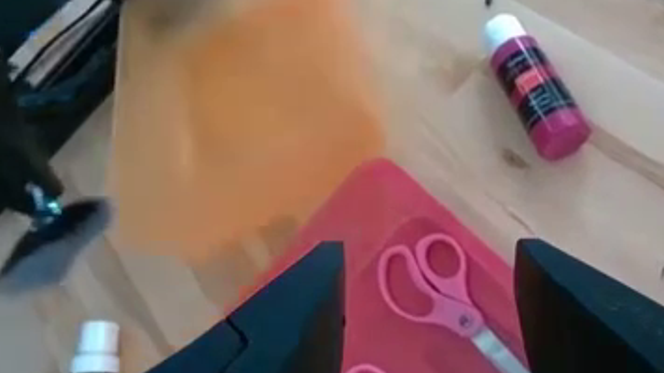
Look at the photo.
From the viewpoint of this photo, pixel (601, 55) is 371mm away.
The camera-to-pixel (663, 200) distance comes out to 322mm.
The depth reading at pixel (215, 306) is 448mm.
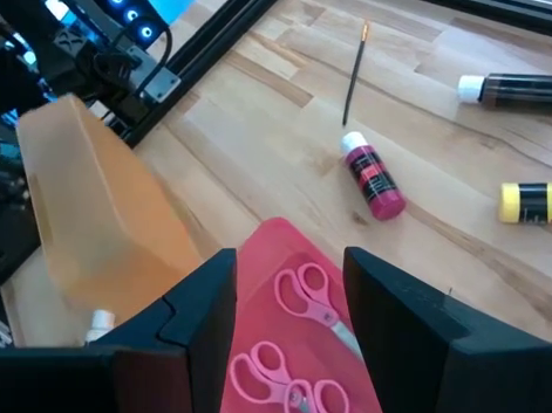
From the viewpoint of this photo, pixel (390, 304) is 79mm away.
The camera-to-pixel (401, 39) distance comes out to 481mm.
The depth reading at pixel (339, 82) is 492mm.
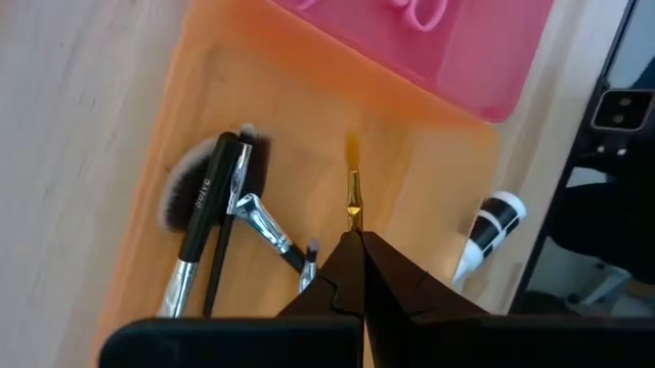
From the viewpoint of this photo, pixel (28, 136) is 150mm away.
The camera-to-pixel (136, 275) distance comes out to 182mm.
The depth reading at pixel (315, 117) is 212mm.
